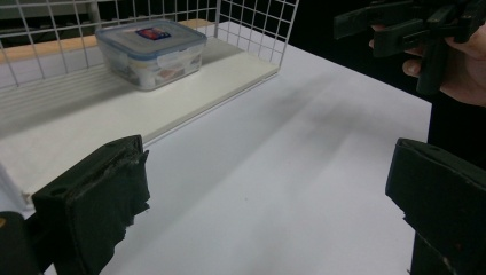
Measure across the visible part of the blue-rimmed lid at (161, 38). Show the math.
Physical span: about 12.6 cm
Edges: (110, 45), (203, 33)
Apparent span = sqrt((203 - 110)^2 + (45 - 33)^2) = 94 px
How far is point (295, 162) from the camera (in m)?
0.281
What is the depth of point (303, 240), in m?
0.208
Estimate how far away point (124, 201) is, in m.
0.075
